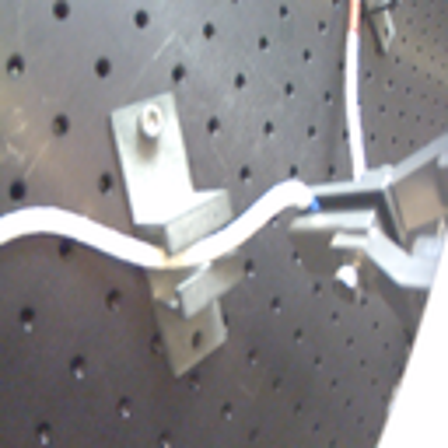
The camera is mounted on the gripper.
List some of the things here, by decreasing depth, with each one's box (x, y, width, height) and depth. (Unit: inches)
silver metal bracket: [112, 94, 133, 284], 5.8 in
silver metal bolt: [140, 105, 24, 35], 5.7 in
white cable: [0, 182, 315, 88], 4.5 in

